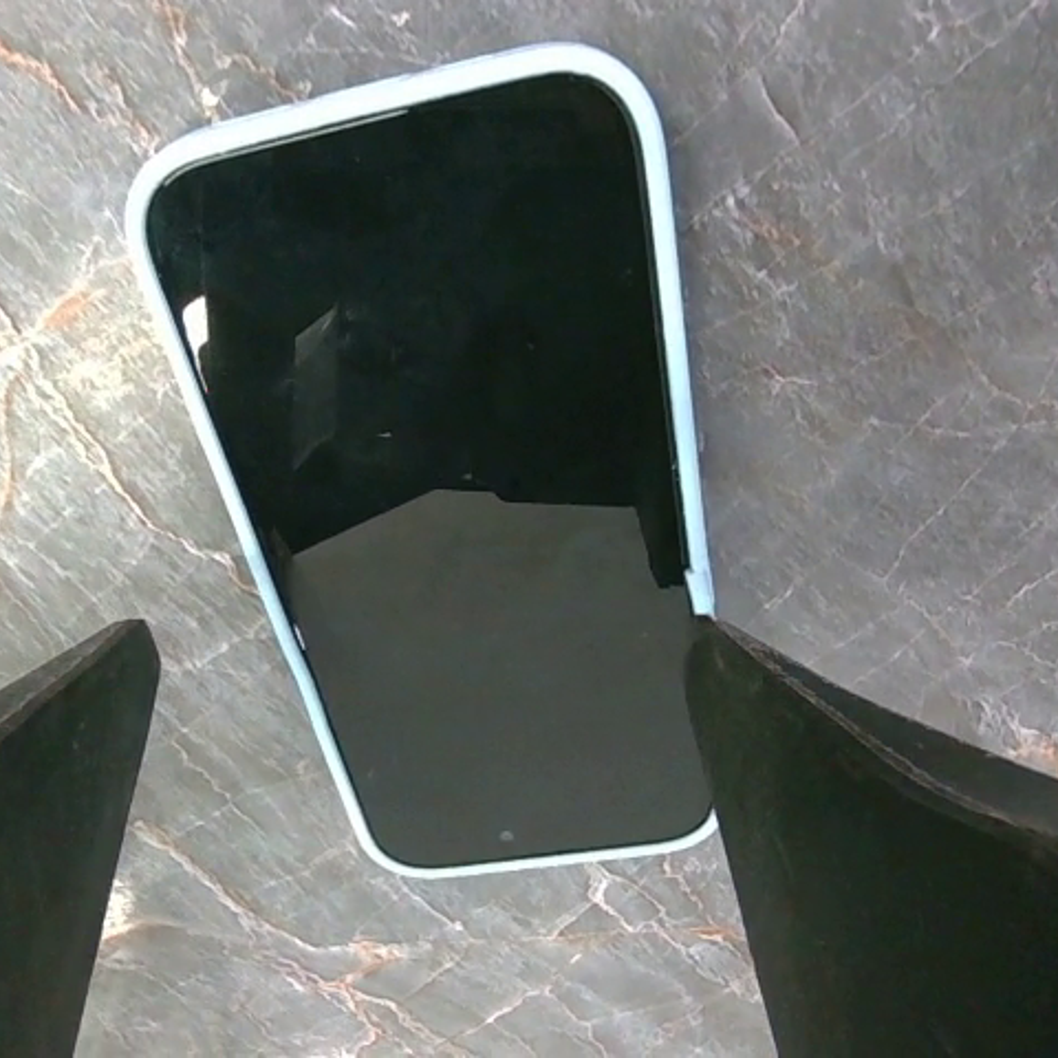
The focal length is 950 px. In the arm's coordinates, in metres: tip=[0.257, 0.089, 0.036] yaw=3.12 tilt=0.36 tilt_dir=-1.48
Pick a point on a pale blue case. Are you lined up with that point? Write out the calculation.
Pale blue case: pixel (448, 329)
Going straight down, the gripper lands at: (423, 564)
Gap right in the image ≈ 0.005 m
Gap up in the image ≈ 0.044 m
Image right, in the arm's axes = (cos(yaw), sin(yaw)) = (cos(3.12), sin(3.12)) = (-1.000, 0.022)
Image up, in the arm's axes = (-sin(yaw), cos(yaw)) = (-0.022, -1.000)
Move = gap right × image right + gap up × image up = 0.005 × (-1.000, 0.022) + 0.044 × (-0.022, -1.000) = (-0.006, -0.044) m
New position = tip + move = (0.257, 0.089) + (-0.006, -0.044) = (0.251, 0.045) m
Length of the move = √((-0.006)² + (-0.044)²) = 0.044 m
Lined up (within 0.02 m)? 0.044 ≥ 0.02, so no
